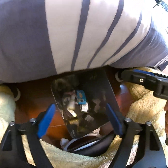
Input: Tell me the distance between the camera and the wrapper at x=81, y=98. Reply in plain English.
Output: It's roughly 44.8 cm from the lens.
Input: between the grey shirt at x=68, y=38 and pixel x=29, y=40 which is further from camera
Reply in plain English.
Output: The grey shirt at x=68, y=38 lies farther out.
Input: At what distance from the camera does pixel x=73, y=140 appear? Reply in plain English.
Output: Estimated at 33.0 cm.
